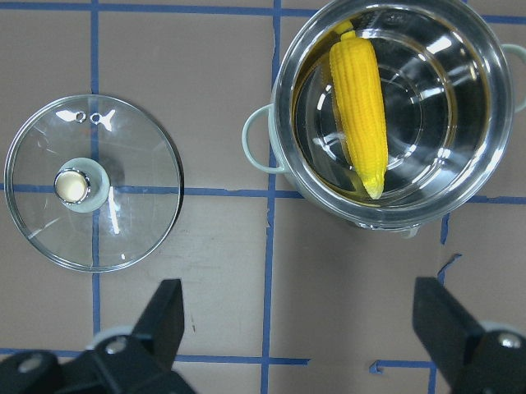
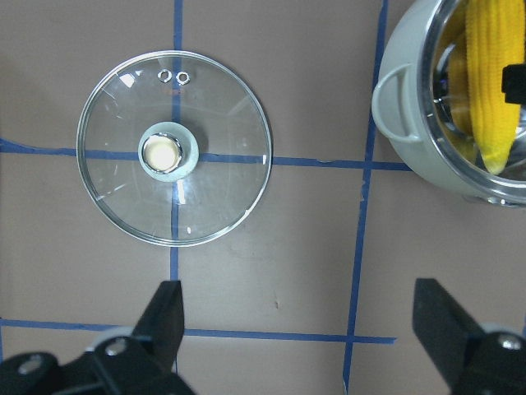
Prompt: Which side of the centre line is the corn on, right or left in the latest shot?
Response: right

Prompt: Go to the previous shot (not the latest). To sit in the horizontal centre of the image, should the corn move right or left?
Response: left

